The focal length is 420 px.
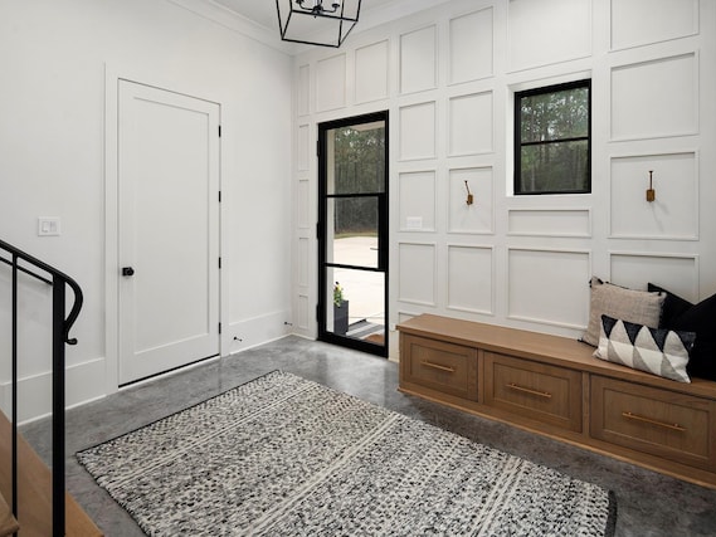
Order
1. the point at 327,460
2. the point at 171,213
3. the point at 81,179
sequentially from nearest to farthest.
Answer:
the point at 327,460 < the point at 81,179 < the point at 171,213

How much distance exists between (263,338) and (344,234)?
4.60 ft

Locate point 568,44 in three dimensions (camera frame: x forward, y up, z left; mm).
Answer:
(3036, 1586, -1487)

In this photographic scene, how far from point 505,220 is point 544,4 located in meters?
1.58

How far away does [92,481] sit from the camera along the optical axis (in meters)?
2.15

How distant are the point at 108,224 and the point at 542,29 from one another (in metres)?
3.52

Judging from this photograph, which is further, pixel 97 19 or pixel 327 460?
pixel 97 19

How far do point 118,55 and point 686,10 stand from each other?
3828 millimetres

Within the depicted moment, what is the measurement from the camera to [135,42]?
326 centimetres

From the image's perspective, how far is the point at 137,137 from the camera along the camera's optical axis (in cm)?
330

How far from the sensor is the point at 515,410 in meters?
2.81

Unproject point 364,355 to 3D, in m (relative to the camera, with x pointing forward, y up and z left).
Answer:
(4.20, -0.86, -0.06)

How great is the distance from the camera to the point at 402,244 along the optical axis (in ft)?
13.0

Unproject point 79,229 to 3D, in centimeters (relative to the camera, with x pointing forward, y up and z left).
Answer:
(301, 28, 200)

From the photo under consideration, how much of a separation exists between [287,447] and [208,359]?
5.85 ft

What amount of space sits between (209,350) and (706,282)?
151 inches

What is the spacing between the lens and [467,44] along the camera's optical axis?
136 inches

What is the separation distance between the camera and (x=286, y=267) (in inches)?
186

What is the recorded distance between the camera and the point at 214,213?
3908mm

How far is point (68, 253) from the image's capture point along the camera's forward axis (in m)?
2.94

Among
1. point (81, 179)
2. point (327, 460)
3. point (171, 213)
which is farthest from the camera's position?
point (171, 213)

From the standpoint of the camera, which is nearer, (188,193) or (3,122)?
(3,122)

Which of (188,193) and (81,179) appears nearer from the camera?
(81,179)
